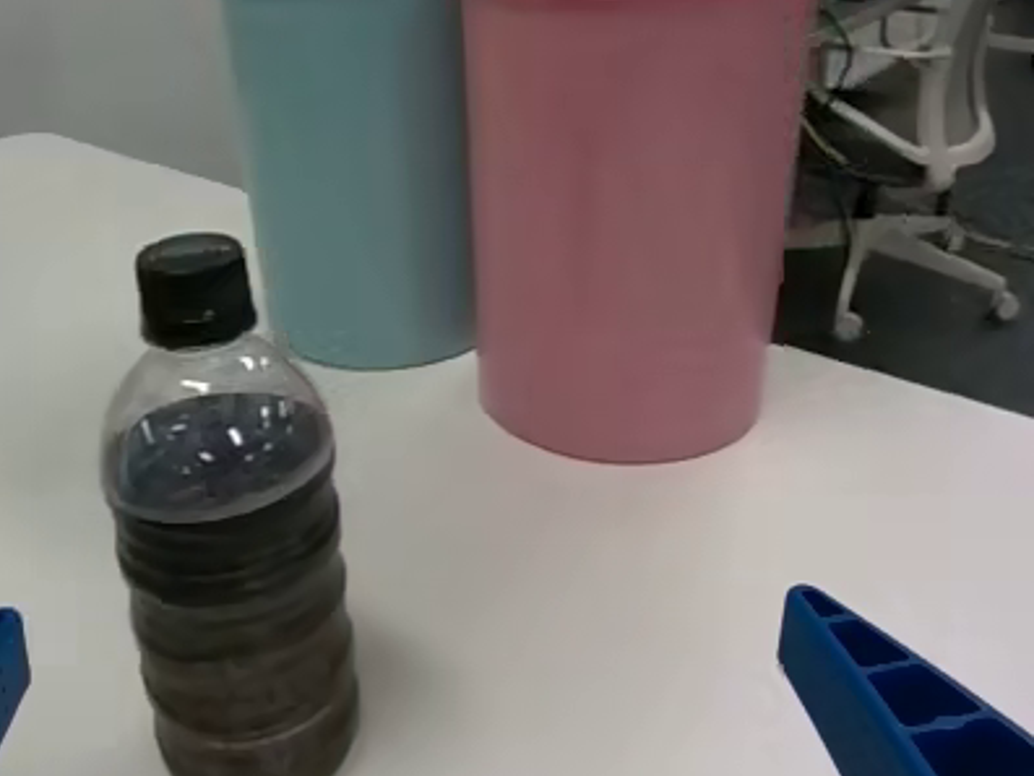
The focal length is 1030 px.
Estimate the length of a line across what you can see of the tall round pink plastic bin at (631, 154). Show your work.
Real span ≈ 14.1 cm
Edge pixels: (475, 210), (787, 192)
Span in pixels = √((787 − 475)² + (210 − 192)²) = 313 px
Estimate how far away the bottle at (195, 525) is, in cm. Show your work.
Real span ≈ 6.3 cm
Edge pixels: (118, 533), (338, 511)
Span in pixels = √((338 − 118)² + (533 − 511)²) = 221 px
Depth = focal length × real span / span in pixels = 1030 × 6.3 / 221 = 29.4 cm
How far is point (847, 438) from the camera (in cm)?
50.3
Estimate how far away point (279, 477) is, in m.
0.281
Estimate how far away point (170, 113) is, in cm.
184.5
